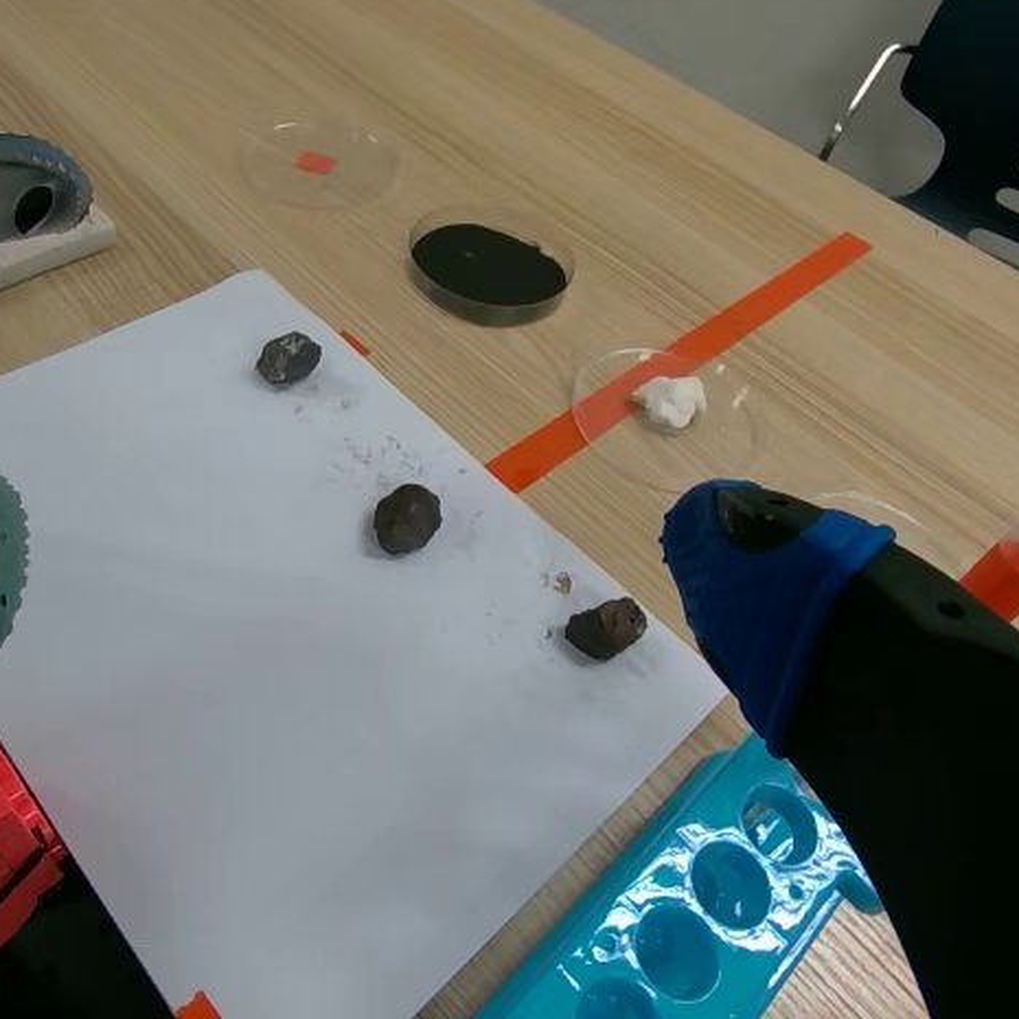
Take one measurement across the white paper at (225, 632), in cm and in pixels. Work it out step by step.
Physical size ≈ 21.2 cm
Edge pixels: (47, 811), (433, 425)
Size in the image = √((433 − 47)² + (811 − 425)²) = 546 px
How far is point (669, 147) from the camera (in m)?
0.569
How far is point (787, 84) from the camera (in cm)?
113.3
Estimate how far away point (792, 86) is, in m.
1.130
